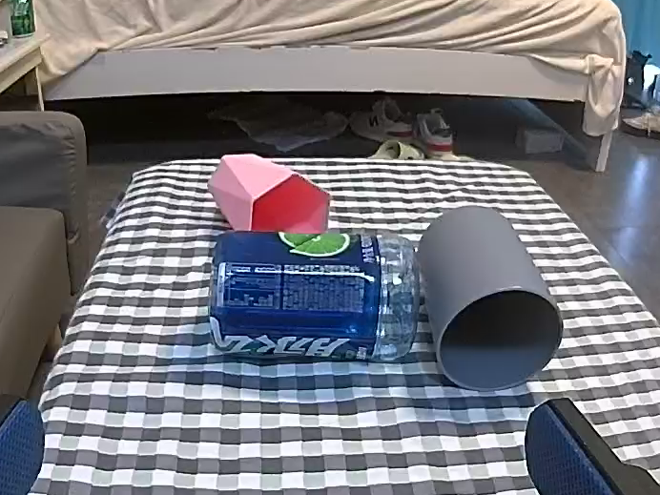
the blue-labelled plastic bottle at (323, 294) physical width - 68 millimetres
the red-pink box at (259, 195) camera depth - 387 millimetres
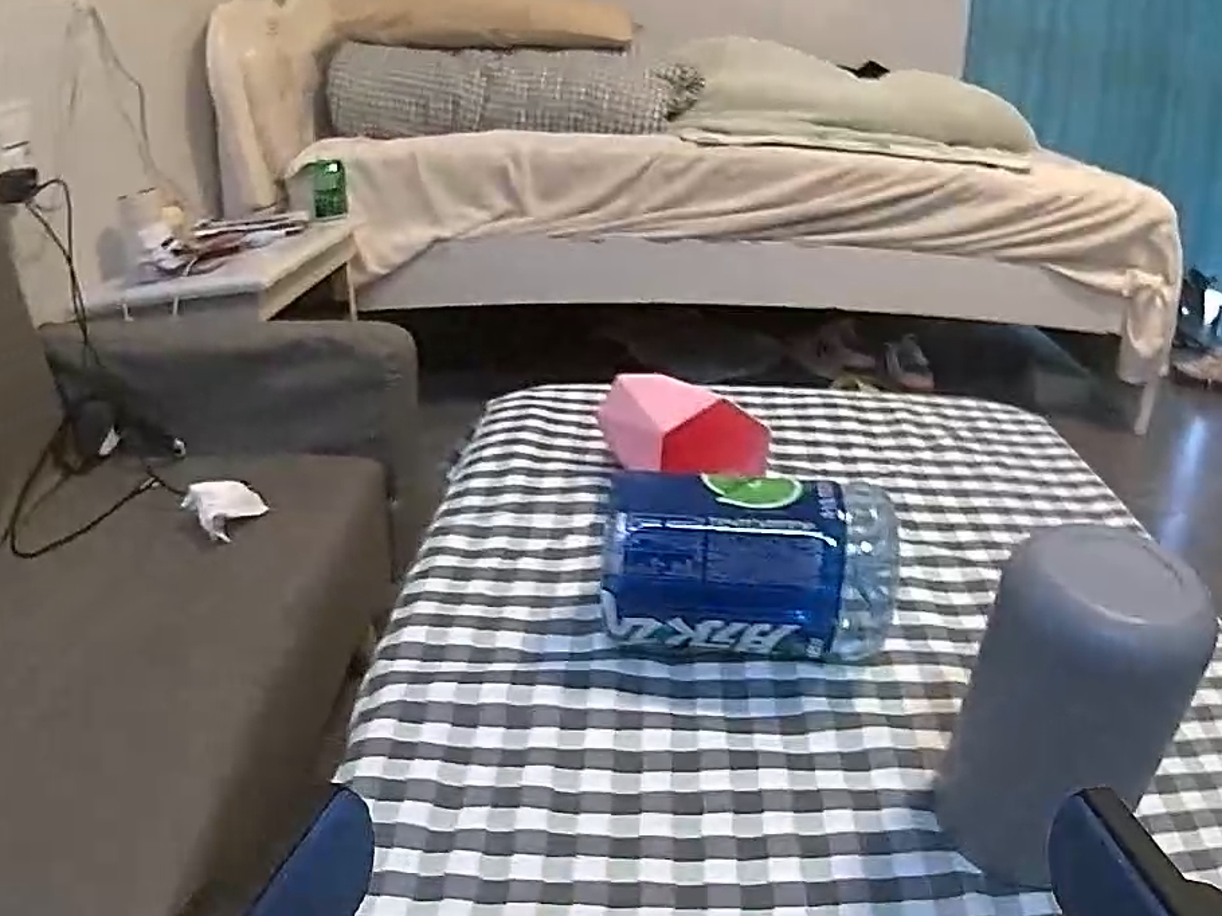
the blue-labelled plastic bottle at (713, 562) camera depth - 298 millimetres
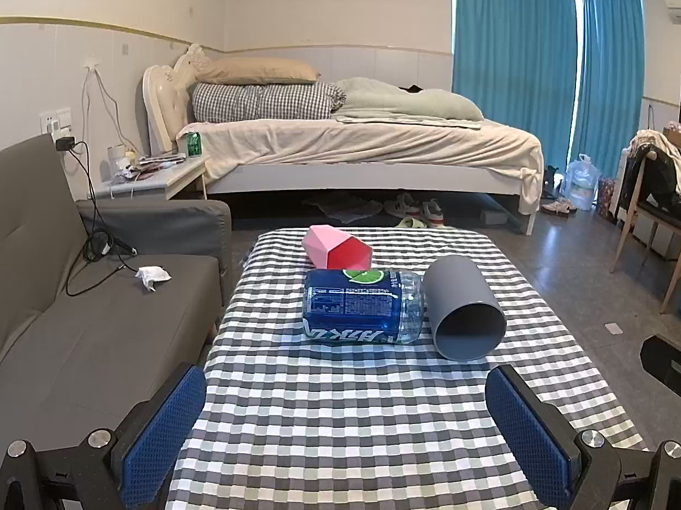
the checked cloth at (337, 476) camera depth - 208 millimetres
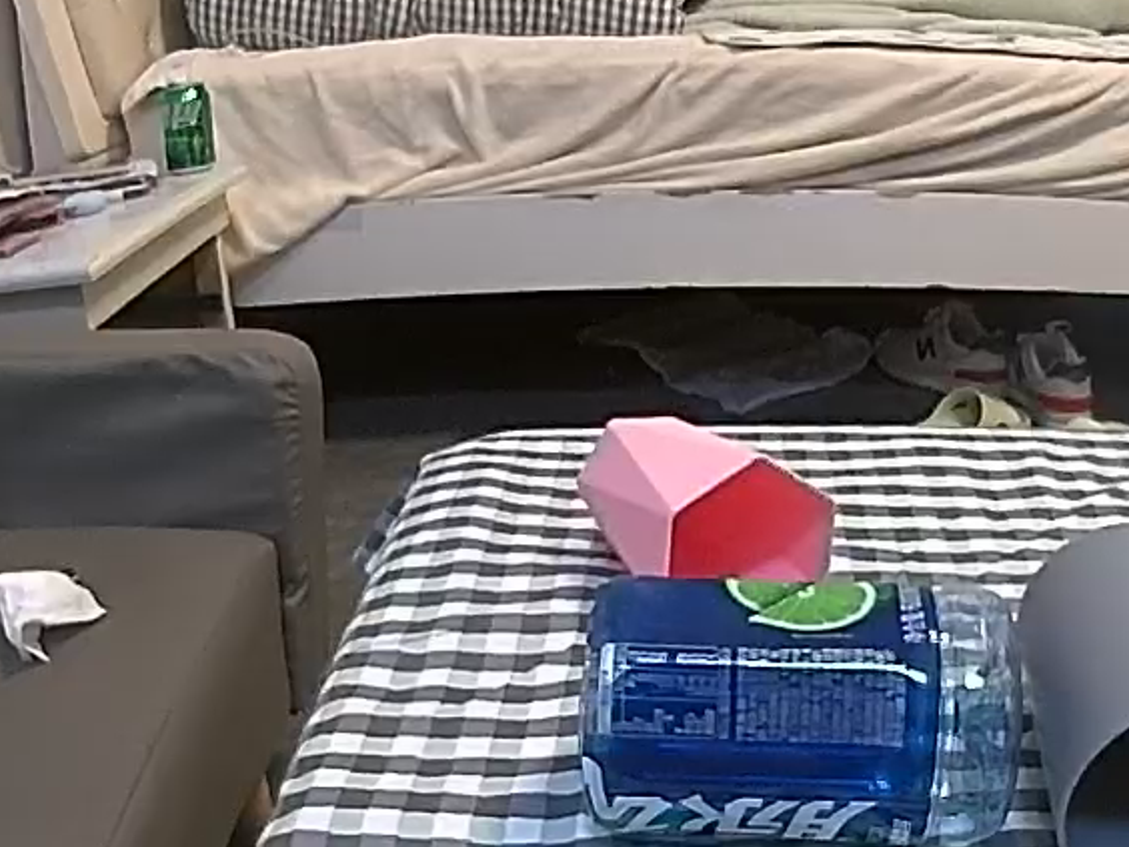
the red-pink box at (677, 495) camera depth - 393 millimetres
